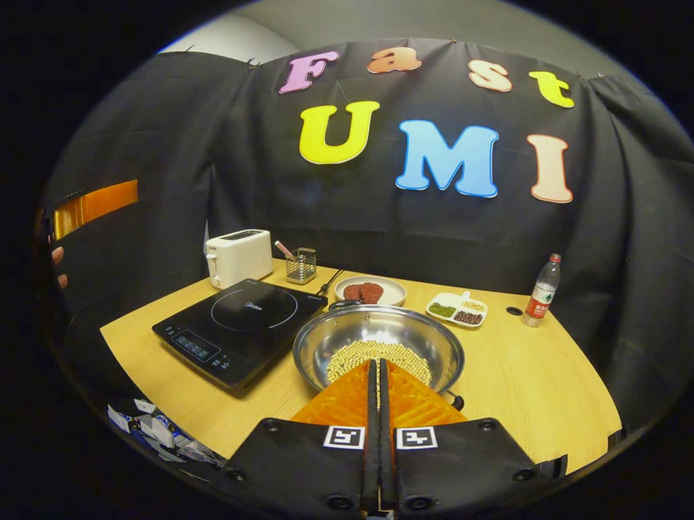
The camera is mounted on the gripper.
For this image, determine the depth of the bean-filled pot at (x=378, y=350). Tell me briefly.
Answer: The bean-filled pot at (x=378, y=350) is at a depth of 394 millimetres.
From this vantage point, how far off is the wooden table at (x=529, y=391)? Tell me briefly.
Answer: In camera coordinates, the wooden table at (x=529, y=391) has a depth of 256 millimetres.
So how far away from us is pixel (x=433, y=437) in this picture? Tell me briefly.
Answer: The z-distance from the camera to pixel (x=433, y=437) is 55 millimetres.
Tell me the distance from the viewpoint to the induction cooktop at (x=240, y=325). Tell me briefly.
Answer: The induction cooktop at (x=240, y=325) is at a depth of 394 millimetres.
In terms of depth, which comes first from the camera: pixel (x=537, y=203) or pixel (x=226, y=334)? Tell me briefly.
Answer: Of pixel (x=537, y=203) and pixel (x=226, y=334), the shallower in depth is pixel (x=226, y=334).
